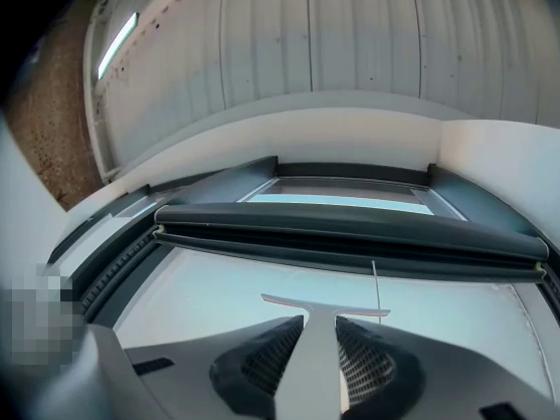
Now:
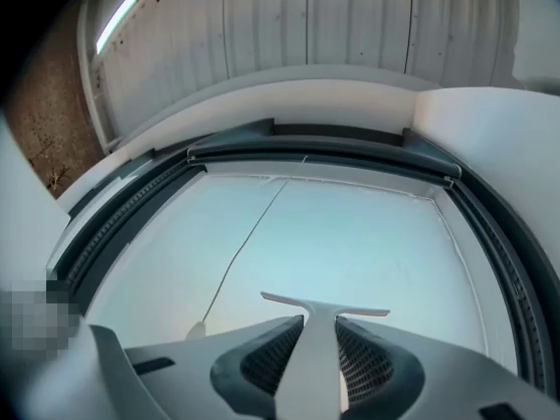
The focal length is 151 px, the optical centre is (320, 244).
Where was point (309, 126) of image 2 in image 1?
[319, 164]
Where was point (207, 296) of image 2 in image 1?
out of view
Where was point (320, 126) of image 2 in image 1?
[332, 164]
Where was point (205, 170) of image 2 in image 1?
[183, 243]
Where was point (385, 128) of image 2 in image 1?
[407, 164]
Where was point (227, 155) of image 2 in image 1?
[206, 237]
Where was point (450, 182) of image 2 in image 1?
[541, 270]
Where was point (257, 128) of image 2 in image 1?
[259, 168]
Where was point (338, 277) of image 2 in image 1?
out of view
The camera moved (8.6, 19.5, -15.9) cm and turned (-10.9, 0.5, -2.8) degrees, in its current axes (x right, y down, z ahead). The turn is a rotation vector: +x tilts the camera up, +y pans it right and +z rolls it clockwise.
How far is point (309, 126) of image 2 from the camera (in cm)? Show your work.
In image 1: (319, 164)
Lens distortion: too large to triangulate
Depth ~ 83.2 cm
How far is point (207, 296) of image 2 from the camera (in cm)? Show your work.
In image 1: out of view, so can't triangulate
Depth ~ 18.4 cm
